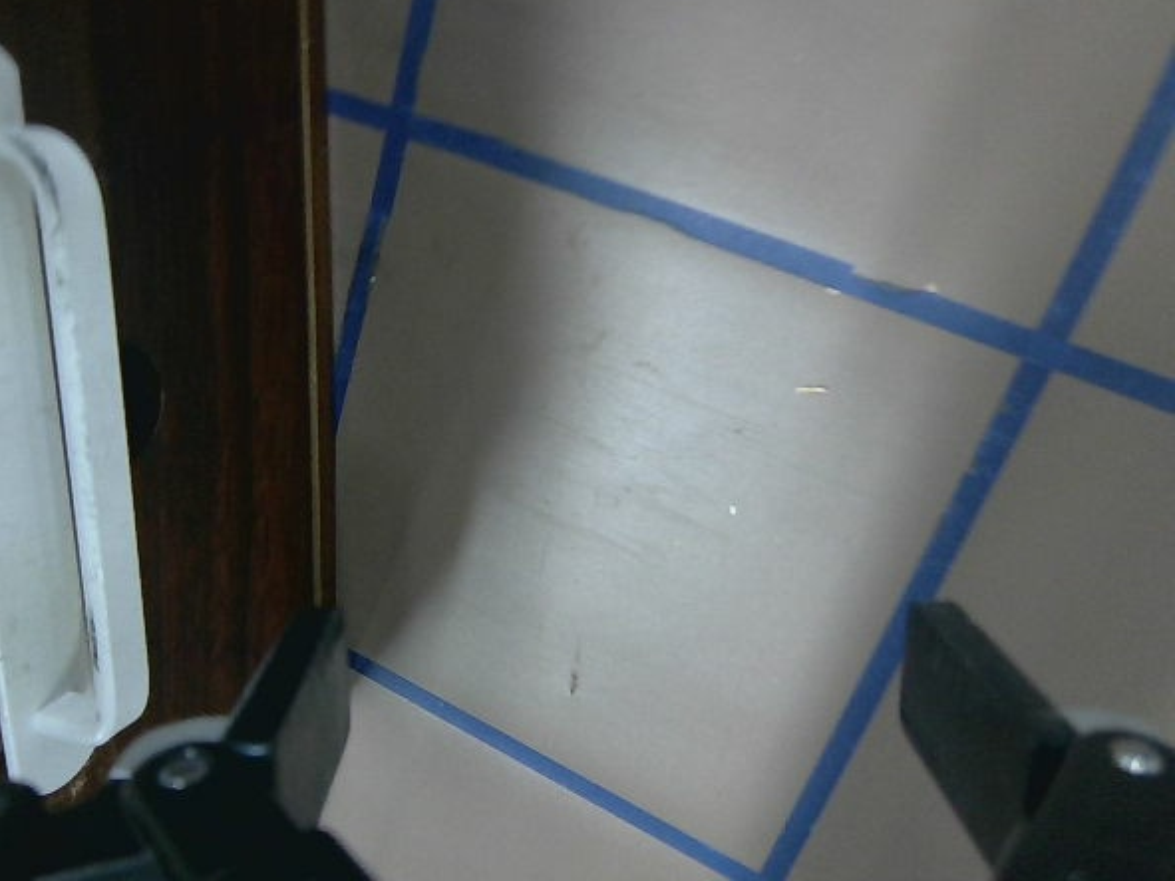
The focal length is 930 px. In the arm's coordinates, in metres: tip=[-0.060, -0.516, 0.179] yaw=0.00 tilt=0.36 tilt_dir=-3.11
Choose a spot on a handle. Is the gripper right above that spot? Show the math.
Handle: pixel (58, 176)
Spot straight below the gripper: (782, 404)
Offset right in the picture ≈ -0.138 m
Offset up in the picture ≈ 0.078 m
Picture right, in the arm's axes = (cos(yaw), sin(yaw)) = (cos(0.00), sin(0.00)) = (1.000, 0.000)
Picture up, in the arm's axes = (-sin(yaw), cos(yaw)) = (0.000, 1.000)
Move = offset right × picture right + offset up × picture up = -0.138 × (1.000, 0.000) + 0.078 × (0.000, 1.000) = (-0.138, 0.078) m
Goal = tip + move = (-0.060, -0.516) + (-0.138, 0.078) = (-0.198, -0.438) m
Length of the move = √((-0.138)² + 0.078²) = 0.159 m
Lined up (within 0.02 m)? 0.159 ≥ 0.02, so no
